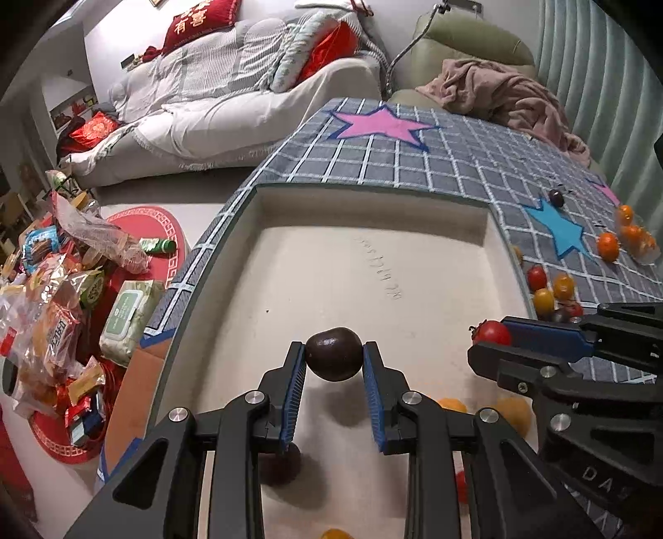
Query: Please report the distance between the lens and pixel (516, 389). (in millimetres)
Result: 77 mm.
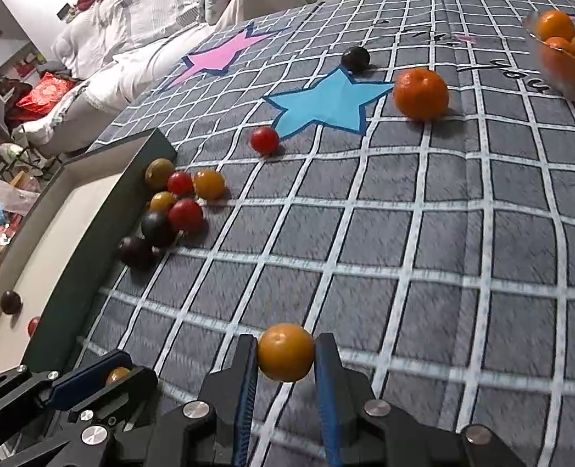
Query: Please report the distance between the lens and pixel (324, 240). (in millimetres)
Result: 182 mm.
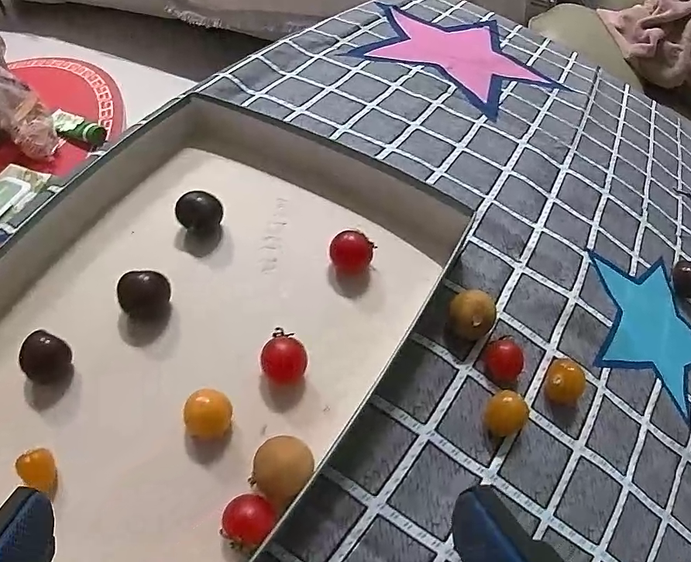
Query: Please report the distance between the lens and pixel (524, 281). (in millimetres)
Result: 282 mm.
